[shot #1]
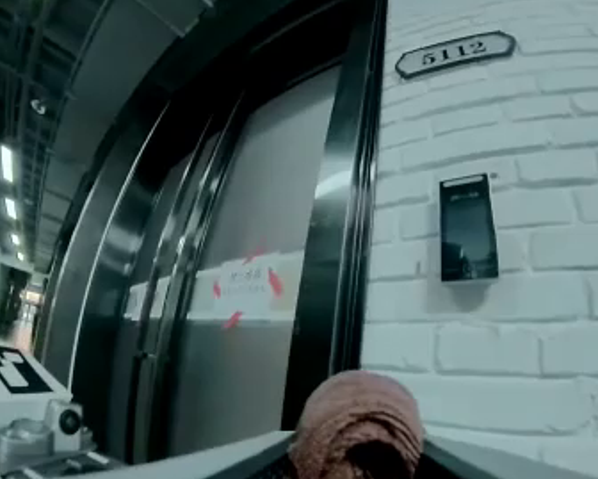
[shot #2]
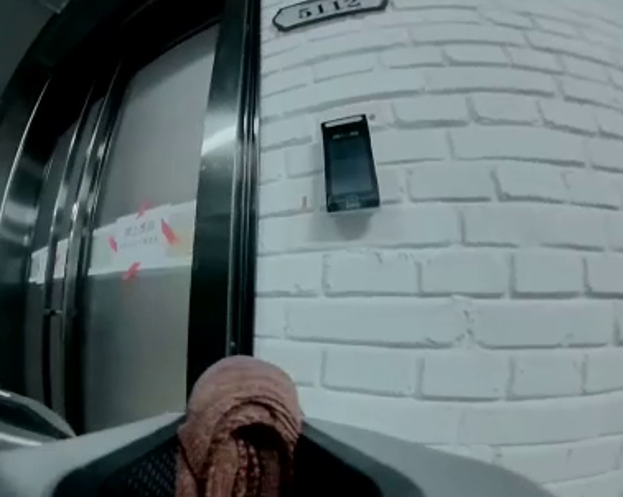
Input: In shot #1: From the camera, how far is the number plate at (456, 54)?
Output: 492 millimeters
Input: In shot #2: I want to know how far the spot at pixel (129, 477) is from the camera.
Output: 40 millimeters
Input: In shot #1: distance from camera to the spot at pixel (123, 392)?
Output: 1253 millimeters
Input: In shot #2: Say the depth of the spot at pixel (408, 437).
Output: 279 millimeters
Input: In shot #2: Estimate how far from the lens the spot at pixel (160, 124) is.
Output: 832 millimeters
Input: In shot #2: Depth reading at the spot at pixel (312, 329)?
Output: 344 millimeters
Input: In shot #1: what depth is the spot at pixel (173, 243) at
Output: 1282 millimeters
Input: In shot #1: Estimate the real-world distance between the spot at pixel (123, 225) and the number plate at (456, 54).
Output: 2166 millimeters
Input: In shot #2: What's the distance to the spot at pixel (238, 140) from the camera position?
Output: 407 millimeters
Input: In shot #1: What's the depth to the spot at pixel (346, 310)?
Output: 361 millimeters
